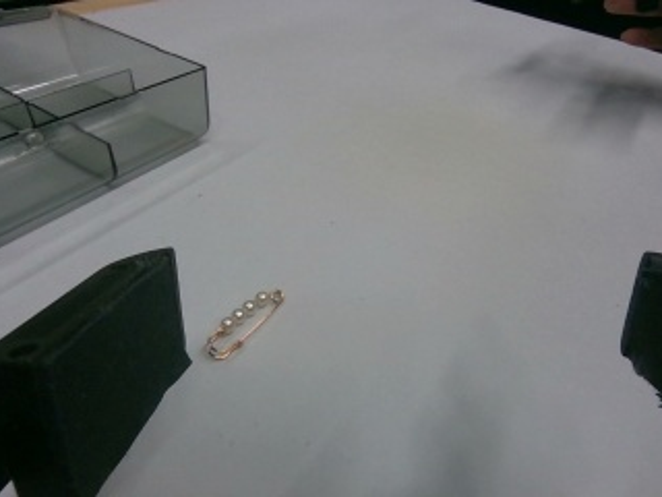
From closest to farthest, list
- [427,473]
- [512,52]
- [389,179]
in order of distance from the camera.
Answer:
[427,473] → [389,179] → [512,52]

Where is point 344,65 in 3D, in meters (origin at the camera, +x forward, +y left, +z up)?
(0.373, -0.012, 0.152)

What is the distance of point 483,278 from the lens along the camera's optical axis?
8.02 inches

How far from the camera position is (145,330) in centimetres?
7.9

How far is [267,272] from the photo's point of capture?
0.195 meters

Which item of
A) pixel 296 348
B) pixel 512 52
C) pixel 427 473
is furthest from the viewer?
pixel 512 52

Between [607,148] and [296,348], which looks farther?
[607,148]

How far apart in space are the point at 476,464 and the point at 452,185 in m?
0.160

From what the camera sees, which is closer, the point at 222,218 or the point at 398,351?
the point at 398,351

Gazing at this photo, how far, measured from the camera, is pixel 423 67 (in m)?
0.391

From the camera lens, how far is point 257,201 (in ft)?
0.752

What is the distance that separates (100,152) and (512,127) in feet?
0.876

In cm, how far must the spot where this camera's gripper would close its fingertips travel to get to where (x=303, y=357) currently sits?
6.7

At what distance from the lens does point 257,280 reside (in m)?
0.190

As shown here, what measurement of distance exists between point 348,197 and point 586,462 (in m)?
0.157

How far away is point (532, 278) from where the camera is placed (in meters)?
0.207

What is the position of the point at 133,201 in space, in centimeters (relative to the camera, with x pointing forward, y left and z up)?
(22.1, 9.4, 2.2)

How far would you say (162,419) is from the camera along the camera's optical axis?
144 mm

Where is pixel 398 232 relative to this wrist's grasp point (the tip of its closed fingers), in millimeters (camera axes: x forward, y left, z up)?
(110, -17, 15)

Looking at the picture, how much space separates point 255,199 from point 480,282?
11.8 cm

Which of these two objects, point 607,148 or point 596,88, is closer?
point 607,148

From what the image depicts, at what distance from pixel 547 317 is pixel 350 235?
0.316 ft

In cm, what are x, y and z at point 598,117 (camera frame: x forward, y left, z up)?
(35.5, -22.1, 10.9)

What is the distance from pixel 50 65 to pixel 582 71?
0.457 metres

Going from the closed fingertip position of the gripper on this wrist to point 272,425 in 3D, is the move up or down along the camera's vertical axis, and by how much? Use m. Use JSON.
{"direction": "down", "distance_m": 0.049}

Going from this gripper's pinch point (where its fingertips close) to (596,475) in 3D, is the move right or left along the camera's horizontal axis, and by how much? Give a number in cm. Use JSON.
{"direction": "right", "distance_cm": 7.0}

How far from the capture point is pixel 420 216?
23.3cm
